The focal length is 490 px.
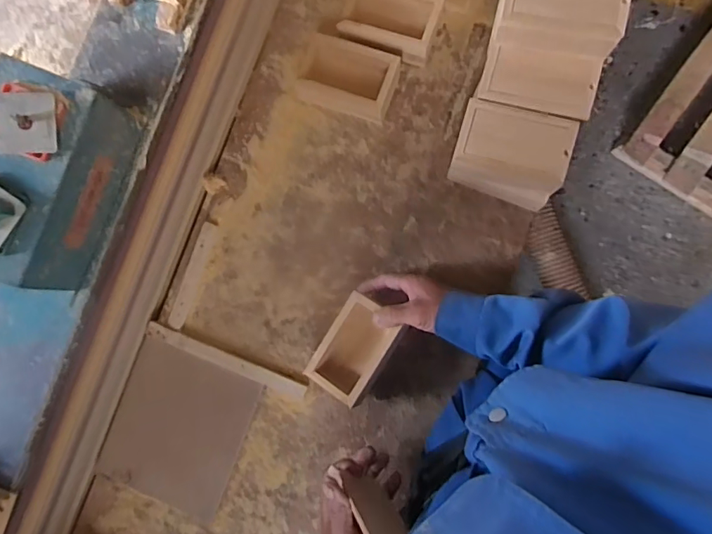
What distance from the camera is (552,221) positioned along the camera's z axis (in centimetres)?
138.1

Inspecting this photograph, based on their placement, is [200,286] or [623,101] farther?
[623,101]

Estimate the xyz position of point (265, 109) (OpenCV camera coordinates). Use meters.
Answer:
(-0.131, -0.226, 0.701)

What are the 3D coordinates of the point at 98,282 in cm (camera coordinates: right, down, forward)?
(-29.3, 1.8, 54.8)

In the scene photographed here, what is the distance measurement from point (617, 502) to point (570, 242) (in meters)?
1.338

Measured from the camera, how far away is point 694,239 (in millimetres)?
1424

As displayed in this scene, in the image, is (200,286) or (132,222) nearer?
(132,222)

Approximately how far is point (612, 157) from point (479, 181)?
3.588 feet

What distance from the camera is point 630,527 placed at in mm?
243

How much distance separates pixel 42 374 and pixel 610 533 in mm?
552

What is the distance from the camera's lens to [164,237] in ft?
2.141

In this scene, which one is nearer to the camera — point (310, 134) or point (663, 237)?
point (310, 134)

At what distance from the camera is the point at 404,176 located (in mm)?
683

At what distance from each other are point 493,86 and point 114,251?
47.9 centimetres

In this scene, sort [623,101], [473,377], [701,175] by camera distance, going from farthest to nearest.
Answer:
[623,101] → [701,175] → [473,377]

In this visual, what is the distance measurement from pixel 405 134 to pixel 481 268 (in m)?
0.213

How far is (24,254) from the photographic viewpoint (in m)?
0.457

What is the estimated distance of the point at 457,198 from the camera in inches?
26.51

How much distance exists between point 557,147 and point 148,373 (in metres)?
0.602

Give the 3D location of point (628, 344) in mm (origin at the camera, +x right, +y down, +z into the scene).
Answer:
(244, 70, 449)

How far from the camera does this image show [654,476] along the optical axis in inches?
10.03

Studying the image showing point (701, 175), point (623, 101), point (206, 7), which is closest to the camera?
point (206, 7)

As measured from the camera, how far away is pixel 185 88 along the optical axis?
567mm
